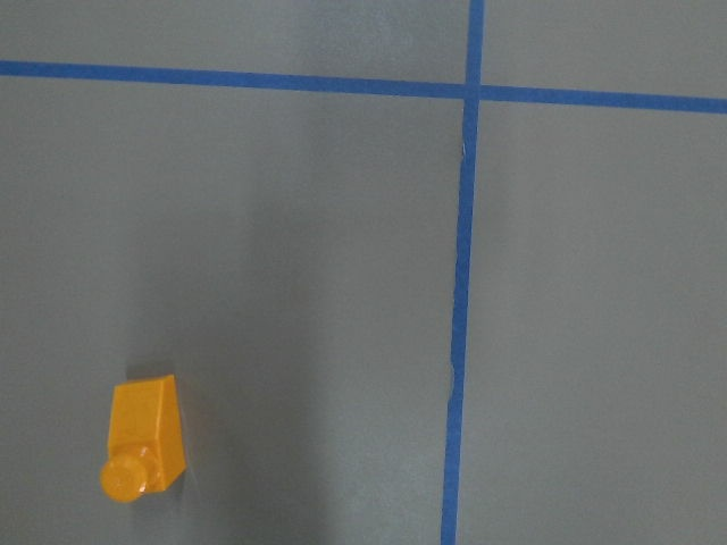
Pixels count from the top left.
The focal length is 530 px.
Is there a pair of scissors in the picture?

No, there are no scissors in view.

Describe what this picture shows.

A small orange block with a round knob at one end sits on a plain grey surface marked with crossing blue lines.

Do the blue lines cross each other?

Yes, they do.

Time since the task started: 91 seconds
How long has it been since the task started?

It has been 91 seconds since the task started.

Is the surface at (177, 438) less than 200 mm away from where the picture was taken? True or false?

False

